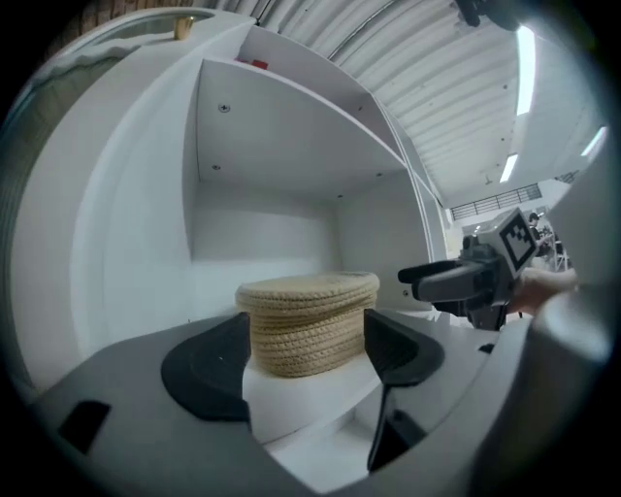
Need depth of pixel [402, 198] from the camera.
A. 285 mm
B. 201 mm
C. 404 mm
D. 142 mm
A

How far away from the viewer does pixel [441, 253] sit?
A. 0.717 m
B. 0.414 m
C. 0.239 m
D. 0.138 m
B

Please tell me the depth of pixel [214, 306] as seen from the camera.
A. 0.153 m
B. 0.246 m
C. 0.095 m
B

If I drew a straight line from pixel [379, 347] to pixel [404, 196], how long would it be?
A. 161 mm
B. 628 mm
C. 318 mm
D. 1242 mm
C

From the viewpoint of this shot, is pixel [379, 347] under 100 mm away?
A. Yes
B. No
A

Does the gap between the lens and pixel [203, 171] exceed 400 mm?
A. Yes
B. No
B

